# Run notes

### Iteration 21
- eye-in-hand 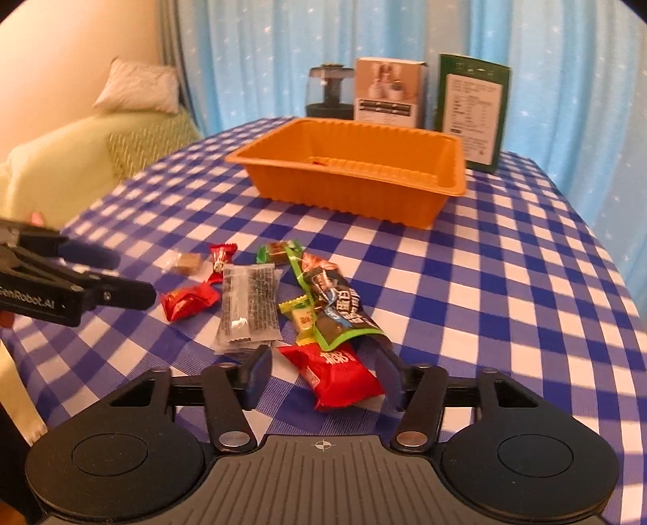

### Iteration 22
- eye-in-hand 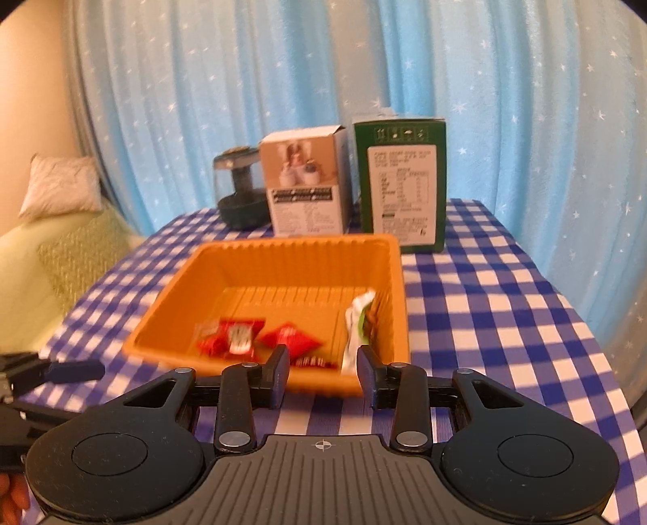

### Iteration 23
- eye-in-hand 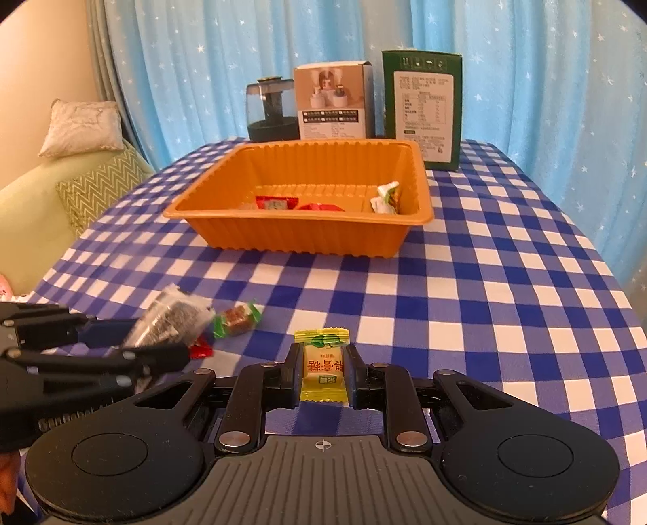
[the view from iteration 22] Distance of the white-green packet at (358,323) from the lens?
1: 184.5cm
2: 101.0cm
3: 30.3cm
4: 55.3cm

3

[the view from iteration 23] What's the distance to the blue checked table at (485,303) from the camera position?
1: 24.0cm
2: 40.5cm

1

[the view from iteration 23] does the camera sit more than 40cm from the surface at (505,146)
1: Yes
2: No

1

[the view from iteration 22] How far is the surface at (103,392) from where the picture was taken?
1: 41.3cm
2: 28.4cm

2

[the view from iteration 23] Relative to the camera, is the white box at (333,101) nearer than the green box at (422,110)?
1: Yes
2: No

2

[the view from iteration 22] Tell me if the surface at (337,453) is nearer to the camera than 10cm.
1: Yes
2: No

1

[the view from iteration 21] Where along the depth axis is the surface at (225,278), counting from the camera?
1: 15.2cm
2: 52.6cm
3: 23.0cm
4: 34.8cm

3

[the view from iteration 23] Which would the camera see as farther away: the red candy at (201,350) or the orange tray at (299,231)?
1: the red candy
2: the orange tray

2

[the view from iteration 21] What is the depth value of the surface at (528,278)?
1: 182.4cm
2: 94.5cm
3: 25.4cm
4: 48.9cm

3

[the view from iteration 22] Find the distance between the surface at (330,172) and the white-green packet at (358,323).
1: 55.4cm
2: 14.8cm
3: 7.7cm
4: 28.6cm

4

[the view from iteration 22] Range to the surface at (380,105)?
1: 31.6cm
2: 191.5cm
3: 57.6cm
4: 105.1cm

3

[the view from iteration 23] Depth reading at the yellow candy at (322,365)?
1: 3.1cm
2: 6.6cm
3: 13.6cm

3

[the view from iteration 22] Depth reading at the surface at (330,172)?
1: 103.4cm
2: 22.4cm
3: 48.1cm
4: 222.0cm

3

